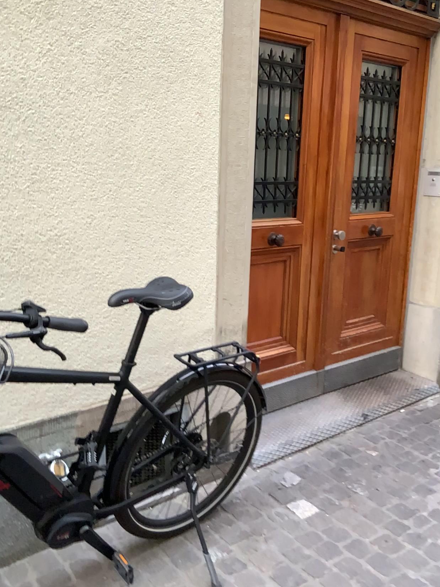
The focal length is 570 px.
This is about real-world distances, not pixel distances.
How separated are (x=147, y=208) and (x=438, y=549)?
1.70 m

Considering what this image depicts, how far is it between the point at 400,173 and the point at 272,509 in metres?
2.19

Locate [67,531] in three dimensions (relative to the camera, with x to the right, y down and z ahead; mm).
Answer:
(-475, 738, 1802)

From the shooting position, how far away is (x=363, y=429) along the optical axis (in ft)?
10.3

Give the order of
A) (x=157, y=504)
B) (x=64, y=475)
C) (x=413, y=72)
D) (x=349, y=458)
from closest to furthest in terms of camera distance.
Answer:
1. (x=64, y=475)
2. (x=157, y=504)
3. (x=349, y=458)
4. (x=413, y=72)

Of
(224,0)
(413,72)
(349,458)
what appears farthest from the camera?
(413,72)

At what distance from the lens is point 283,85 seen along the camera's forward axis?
112 inches

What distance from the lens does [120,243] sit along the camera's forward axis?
2.09 m

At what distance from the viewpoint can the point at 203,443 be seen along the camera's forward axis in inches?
90.7

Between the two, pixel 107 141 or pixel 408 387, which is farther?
pixel 408 387

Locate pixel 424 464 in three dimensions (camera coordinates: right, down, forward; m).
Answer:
(0.99, 0.83, 2.80)

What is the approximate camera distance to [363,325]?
143 inches

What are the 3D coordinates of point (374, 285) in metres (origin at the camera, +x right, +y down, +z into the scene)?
(0.98, -0.05, 3.64)

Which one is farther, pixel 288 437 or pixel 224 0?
pixel 288 437

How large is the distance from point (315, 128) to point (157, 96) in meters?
1.20

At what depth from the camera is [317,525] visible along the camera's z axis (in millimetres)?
2310

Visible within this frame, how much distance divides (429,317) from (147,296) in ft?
8.09

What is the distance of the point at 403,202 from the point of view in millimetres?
3609

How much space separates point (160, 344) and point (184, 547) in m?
0.76

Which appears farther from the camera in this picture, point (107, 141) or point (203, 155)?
point (203, 155)

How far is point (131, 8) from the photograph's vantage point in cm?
192

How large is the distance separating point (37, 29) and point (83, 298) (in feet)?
2.91

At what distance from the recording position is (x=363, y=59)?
124 inches
